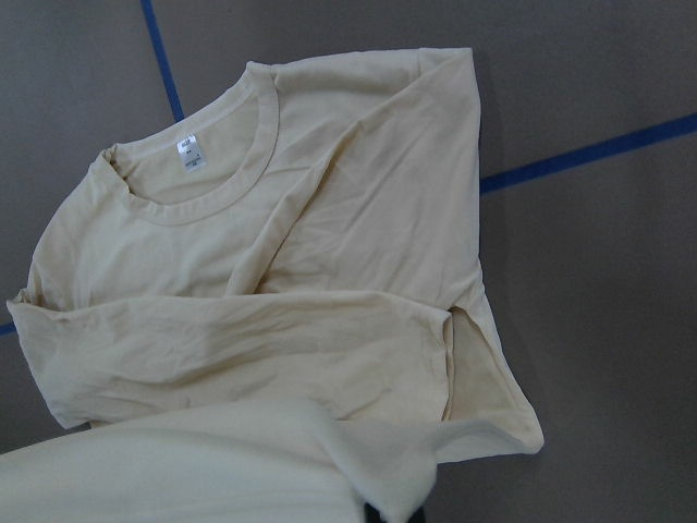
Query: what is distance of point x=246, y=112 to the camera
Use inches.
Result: It's roughly 15.5 in from the lens.
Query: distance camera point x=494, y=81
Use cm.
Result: About 32.8 cm from the camera.
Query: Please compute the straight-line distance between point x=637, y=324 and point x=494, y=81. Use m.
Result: My estimate is 0.179 m.
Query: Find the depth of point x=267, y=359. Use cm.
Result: Approximately 41.7 cm.
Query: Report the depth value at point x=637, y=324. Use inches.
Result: Roughly 12.4 in from the viewpoint.
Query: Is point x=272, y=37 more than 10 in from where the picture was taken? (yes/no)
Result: Yes.
